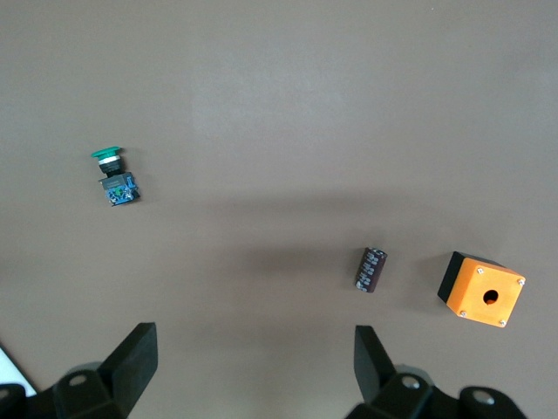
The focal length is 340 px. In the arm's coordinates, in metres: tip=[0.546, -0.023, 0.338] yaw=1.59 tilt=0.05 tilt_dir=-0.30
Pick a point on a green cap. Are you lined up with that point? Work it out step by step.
Green cap: pixel (111, 152)
Where the gripper would land: (275, 212)
Offset right in the picture ~ -0.224 m
Offset up in the picture ~ 0.092 m
Picture right, in the arm's axes = (cos(yaw), sin(yaw)) = (cos(1.59), sin(1.59)) = (-0.019, 1.000)
Picture up, in the arm's axes = (-sin(yaw), cos(yaw)) = (-1.000, -0.019)
Move = offset right * picture right + offset up * picture up = -0.224 * (-0.019, 1.000) + 0.092 * (-1.000, -0.019) = (-0.088, -0.226) m
Goal = tip + move = (0.546, -0.023) + (-0.088, -0.226) = (0.458, -0.249) m
Distance to move = sqrt((-0.088)**2 + (-0.226)**2) = 0.243 m
Lined up (within 0.02 m)? 0.243 >= 0.02, so no
